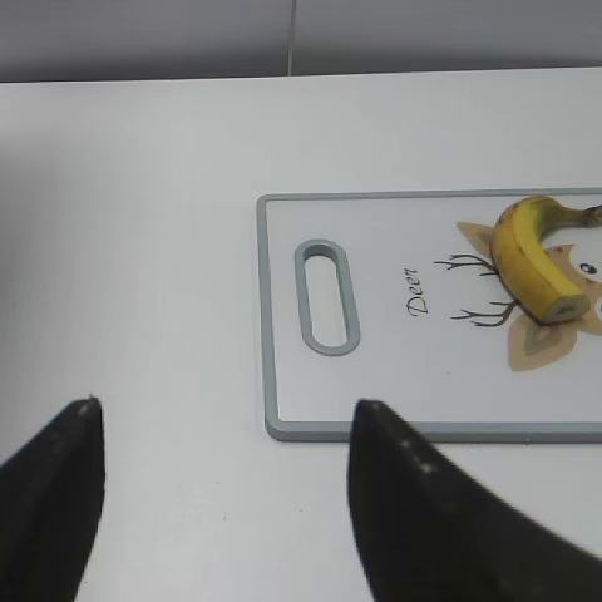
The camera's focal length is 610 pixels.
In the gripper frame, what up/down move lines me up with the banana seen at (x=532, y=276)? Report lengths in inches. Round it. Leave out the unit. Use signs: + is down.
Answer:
3
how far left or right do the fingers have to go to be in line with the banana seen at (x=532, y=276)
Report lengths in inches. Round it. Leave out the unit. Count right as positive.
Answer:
8
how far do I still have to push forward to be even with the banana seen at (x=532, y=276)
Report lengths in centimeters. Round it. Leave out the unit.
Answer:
29
